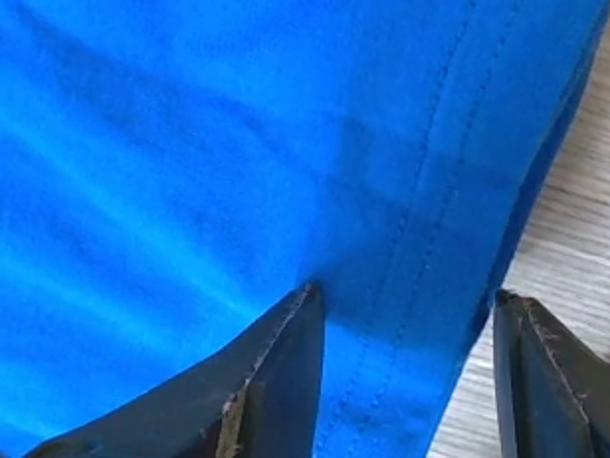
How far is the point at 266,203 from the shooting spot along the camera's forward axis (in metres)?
0.152

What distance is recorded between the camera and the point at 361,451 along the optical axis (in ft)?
0.586

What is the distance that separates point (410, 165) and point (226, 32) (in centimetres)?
4.0

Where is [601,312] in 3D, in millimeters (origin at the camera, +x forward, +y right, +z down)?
(161, 64, 18)

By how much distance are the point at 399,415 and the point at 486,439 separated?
1.17 inches

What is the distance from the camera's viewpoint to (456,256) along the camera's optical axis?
149mm

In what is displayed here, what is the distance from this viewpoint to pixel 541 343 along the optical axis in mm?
110

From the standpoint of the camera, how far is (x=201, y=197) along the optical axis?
15.3 cm

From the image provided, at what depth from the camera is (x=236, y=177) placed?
15.1cm

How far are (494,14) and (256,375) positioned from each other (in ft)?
0.233

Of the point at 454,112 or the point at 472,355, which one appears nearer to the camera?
the point at 454,112

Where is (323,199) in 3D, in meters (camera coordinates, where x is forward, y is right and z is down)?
(0.149, 0.004, -0.006)

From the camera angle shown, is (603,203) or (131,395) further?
(131,395)

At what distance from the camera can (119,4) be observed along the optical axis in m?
0.139

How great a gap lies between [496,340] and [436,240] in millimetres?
23

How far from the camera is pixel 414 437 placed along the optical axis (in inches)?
6.85

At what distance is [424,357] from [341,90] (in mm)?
60

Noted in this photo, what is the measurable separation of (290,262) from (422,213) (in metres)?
0.028

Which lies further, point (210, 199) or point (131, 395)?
point (131, 395)

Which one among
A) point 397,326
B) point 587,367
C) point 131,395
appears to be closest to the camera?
point 587,367

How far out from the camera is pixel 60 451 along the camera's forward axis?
7.8 centimetres

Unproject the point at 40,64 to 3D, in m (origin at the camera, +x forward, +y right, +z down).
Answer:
(0.147, -0.047, -0.030)

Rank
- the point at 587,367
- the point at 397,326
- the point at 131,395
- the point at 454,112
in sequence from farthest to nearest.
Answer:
1. the point at 131,395
2. the point at 397,326
3. the point at 454,112
4. the point at 587,367
